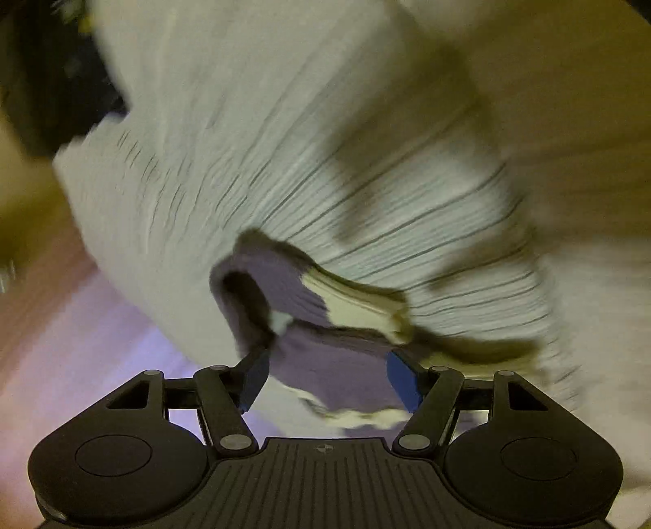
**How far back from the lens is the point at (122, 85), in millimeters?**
175 mm.

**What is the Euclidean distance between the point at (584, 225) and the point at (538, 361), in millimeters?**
118 mm.

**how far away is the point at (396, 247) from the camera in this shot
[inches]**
7.2 in.

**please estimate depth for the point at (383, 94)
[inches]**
4.7 in.

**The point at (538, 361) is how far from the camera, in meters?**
0.182 m.

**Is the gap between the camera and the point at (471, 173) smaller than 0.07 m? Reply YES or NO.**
NO.

